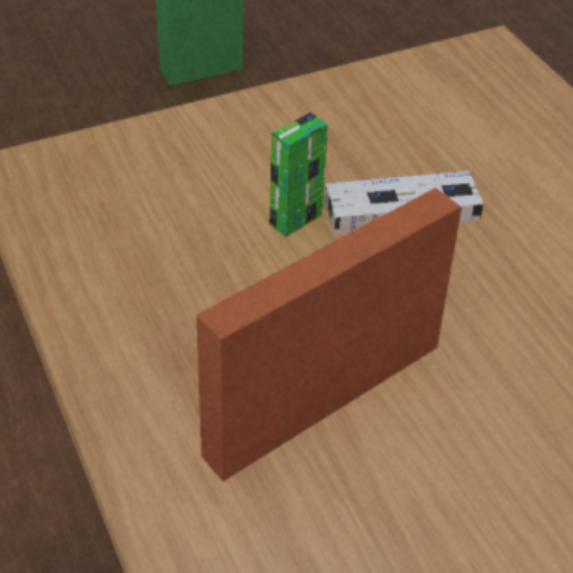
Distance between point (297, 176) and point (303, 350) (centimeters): 25
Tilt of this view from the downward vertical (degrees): 45
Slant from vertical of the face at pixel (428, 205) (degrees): 90
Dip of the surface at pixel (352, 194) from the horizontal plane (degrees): 0
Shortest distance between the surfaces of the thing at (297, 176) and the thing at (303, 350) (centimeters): 17
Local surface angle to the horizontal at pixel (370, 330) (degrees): 90
